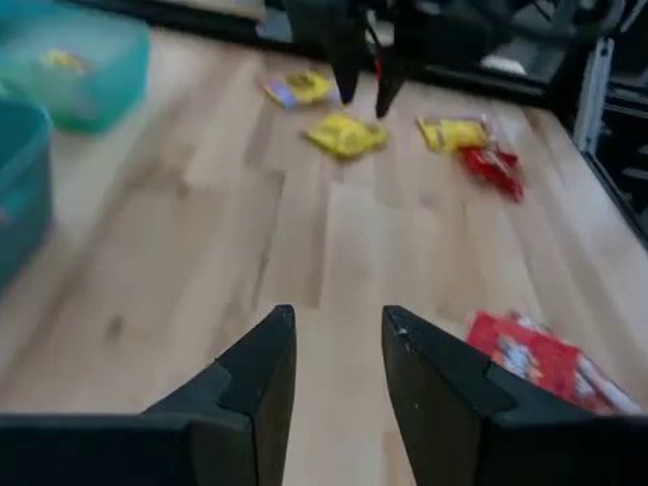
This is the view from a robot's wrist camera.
Seen from the camera, the point at 110,255 lies at a depth of 0.305 m.
The nearer to the camera, of the point at 189,66 and the point at 336,38, is the point at 336,38.
The point at 380,344 lies at roughly 0.299 m from the camera.
Weighing the point at 219,404 against the point at 247,166 for camera distance, the nearer is the point at 219,404.
The point at 141,396 is at a depth of 0.240 m.
The point at 219,404 and the point at 336,38 sit about 0.347 m from each other.
The estimated distance from the point at 247,166 to the point at 189,66 is 0.214 m.
